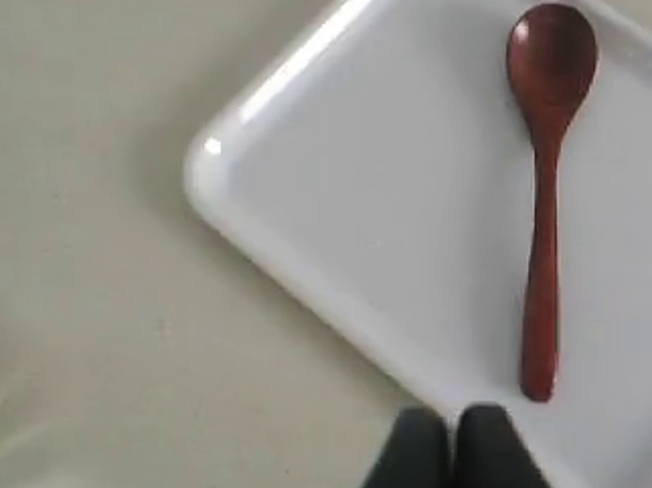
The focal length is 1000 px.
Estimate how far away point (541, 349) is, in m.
0.40
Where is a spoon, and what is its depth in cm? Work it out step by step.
Location: (551, 57)
Edge pixels: (551, 3), (551, 393)
Size in the image = 393 - 3 = 390 px
Physical size ≈ 17.2 cm
Depth = focal length * physical size / size in the image = 1000 * 17.2 / 390 = 44.1 cm
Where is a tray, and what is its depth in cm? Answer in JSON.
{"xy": [367, 173], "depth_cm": 44.0}
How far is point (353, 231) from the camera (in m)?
0.43
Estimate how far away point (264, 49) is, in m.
0.47
